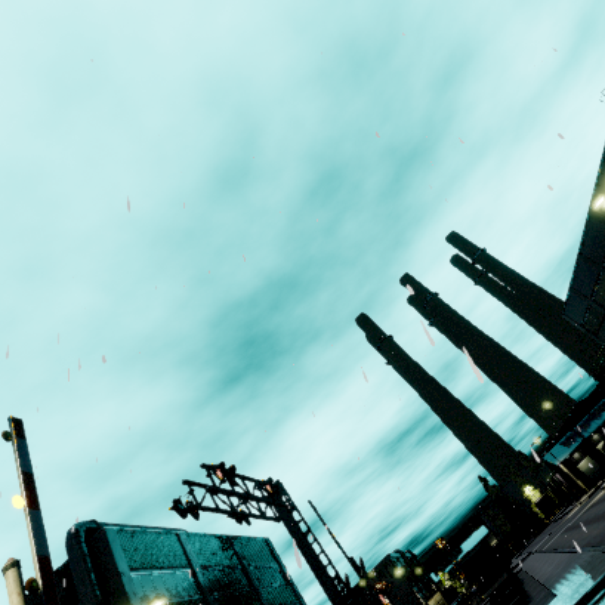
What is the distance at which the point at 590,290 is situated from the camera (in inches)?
2178

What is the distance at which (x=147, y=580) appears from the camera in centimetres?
2902

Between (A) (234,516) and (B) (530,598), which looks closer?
(A) (234,516)

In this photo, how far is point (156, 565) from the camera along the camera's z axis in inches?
1200

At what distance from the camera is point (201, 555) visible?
36249mm

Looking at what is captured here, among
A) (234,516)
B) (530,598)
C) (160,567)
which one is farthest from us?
(530,598)

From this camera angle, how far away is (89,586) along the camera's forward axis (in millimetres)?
25722

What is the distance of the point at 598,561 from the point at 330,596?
10.3 metres

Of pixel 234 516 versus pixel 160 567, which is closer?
pixel 234 516

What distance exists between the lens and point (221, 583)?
36.3 meters

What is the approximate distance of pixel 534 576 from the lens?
38.5m

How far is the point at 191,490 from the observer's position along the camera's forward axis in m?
16.1

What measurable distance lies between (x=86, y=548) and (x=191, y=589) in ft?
27.8

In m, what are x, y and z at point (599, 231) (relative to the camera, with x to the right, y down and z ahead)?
(26.86, -7.06, 45.77)

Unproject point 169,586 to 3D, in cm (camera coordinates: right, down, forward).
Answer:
(-831, 1668, 3057)

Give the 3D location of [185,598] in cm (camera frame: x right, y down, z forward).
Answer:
(-741, 1753, 3104)

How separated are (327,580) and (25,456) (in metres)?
16.3

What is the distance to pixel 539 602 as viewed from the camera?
30108mm

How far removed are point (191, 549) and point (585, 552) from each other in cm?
2363

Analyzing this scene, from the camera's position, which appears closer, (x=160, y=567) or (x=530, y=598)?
(x=160, y=567)

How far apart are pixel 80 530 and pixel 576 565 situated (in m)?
25.1

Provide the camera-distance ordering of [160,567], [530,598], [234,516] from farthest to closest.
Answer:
[530,598], [160,567], [234,516]

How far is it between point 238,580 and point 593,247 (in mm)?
43353
